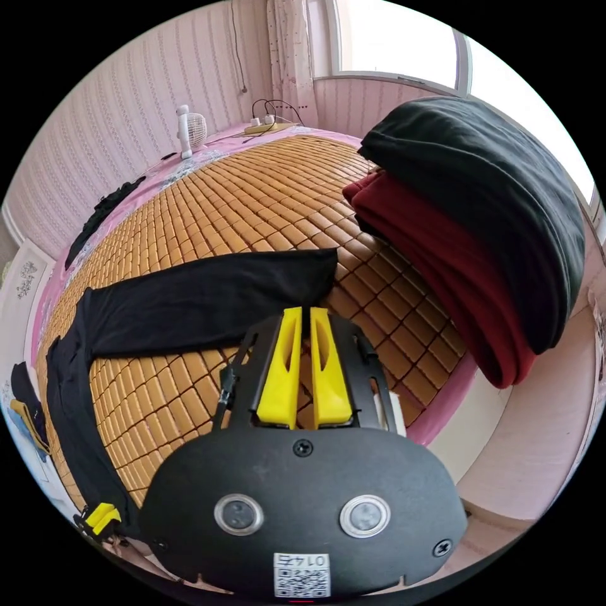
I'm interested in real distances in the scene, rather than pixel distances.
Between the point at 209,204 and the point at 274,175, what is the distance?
0.17 m

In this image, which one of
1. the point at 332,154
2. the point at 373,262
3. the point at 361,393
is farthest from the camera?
the point at 332,154

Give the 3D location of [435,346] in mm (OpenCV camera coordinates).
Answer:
(145, 42, 161)

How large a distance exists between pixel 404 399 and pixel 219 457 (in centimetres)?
16.5

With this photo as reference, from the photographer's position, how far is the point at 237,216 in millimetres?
281

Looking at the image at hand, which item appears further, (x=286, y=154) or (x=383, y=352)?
(x=286, y=154)

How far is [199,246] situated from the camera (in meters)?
0.25

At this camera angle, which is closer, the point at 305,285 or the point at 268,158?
the point at 305,285

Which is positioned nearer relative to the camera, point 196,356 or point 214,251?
point 196,356

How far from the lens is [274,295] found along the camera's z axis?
7.82 inches

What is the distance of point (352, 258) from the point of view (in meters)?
0.22

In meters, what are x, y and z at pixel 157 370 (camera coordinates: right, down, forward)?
(-0.179, 0.076, 0.164)

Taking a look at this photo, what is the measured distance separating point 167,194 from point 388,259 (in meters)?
0.67

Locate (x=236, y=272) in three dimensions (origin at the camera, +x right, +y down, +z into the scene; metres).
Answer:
(-0.088, -0.046, 0.216)

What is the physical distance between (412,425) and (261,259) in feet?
0.85

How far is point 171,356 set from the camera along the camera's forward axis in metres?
0.17

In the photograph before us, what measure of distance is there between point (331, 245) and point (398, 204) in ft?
0.39

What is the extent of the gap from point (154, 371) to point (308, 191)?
1.284 feet

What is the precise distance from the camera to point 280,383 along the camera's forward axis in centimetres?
7.0

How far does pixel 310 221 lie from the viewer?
26.0 cm

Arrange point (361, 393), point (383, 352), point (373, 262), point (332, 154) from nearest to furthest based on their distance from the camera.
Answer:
point (361, 393)
point (383, 352)
point (373, 262)
point (332, 154)

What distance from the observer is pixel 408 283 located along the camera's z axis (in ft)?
0.65

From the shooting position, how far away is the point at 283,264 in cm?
21.8
